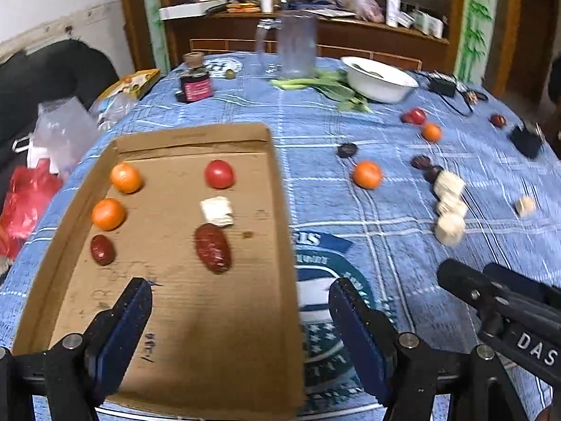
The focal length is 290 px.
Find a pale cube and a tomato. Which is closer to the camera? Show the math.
Pale cube: pixel (217, 211), depth ≈ 25.2 cm
Tomato: pixel (219, 173), depth ≈ 29.6 cm
Comparison: 25.2 < 29.6
Closer to the camera: pale cube
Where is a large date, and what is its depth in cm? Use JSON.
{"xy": [213, 248], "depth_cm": 22.5}
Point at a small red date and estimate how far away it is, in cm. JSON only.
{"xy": [102, 250], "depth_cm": 23.6}
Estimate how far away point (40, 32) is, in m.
0.94
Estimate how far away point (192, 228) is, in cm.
27.1
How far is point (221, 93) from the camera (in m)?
0.52
